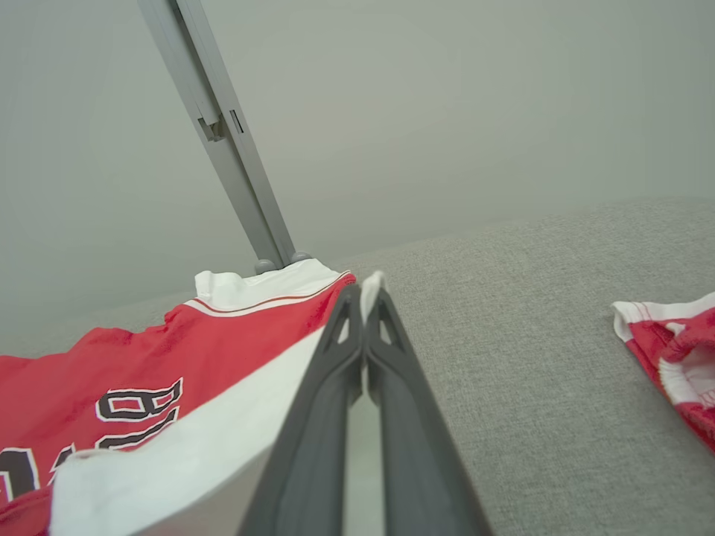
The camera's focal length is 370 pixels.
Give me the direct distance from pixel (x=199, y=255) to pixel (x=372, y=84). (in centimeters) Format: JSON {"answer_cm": 43.4}
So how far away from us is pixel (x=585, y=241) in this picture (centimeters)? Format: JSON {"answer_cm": 30.6}
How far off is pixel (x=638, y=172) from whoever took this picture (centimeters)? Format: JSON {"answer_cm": 60.4}
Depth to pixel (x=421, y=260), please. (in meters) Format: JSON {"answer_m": 0.338}
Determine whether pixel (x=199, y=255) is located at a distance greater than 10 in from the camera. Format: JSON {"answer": true}
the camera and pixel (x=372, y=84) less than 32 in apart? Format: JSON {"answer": true}
